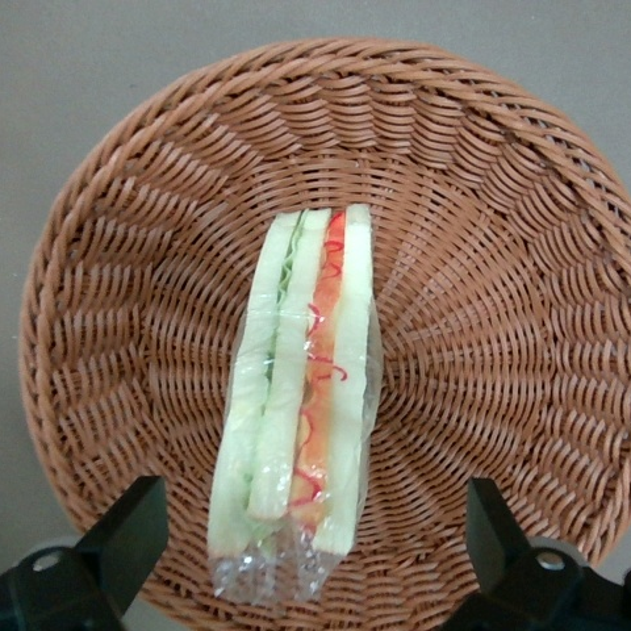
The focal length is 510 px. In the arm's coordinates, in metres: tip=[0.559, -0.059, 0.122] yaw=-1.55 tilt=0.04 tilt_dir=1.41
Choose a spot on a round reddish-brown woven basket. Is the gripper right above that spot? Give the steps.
Round reddish-brown woven basket: pixel (527, 264)
Spot straight below the gripper: (320, 485)
Gap right in the picture ≈ 0.094 m
Gap up in the picture ≈ 0.064 m
Picture right, in the arm's axes = (cos(yaw), sin(yaw)) = (cos(-1.55), sin(-1.55)) = (0.021, -1.000)
Picture up, in the arm's axes = (-sin(yaw), cos(yaw)) = (1.000, 0.021)
Move = gap right * picture right + gap up * picture up = 0.094 * (0.021, -1.000) + 0.064 * (1.000, 0.021) = (0.066, -0.093) m
New position = tip + move = (0.559, -0.059) + (0.066, -0.093) = (0.625, -0.152) m
Distance to move = sqrt(0.066^2 + (-0.093)^2) = 0.114 m
Lined up (within 0.02 m)? 0.114 >= 0.02, so no
